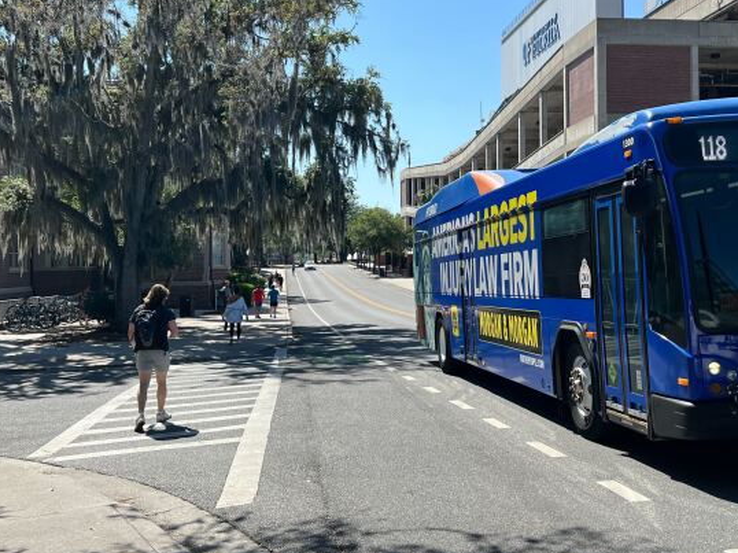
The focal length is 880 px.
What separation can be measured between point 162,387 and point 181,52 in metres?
15.4

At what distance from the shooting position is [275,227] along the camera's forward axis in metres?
29.6

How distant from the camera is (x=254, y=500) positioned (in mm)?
7421

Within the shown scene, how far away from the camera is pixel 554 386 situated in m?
10.0

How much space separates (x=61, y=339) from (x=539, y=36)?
4877 cm

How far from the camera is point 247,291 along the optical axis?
46483 millimetres

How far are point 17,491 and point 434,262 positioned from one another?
1012 centimetres

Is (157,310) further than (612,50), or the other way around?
(612,50)

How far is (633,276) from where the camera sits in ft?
25.1

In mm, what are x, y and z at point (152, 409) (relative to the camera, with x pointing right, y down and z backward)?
(-3127, 1924, -12950)

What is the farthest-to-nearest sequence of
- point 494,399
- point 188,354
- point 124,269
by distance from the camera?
point 124,269 → point 188,354 → point 494,399

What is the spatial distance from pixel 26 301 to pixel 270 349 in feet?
40.6

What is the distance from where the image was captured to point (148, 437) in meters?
10.7

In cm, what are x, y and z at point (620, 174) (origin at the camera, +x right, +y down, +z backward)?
(231, -93, -795)

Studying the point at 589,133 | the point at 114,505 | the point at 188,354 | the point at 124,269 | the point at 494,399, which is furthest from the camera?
the point at 589,133

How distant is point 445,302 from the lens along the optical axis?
16.0 metres

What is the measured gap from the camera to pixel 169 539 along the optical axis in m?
6.17

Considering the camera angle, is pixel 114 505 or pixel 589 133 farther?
pixel 589 133

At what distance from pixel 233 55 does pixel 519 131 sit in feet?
142

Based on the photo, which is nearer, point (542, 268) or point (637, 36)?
point (542, 268)

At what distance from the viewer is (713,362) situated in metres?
6.61

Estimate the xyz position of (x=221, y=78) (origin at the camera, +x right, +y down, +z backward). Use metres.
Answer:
(-4.37, -5.87, -26.08)

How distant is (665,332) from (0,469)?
6.44m
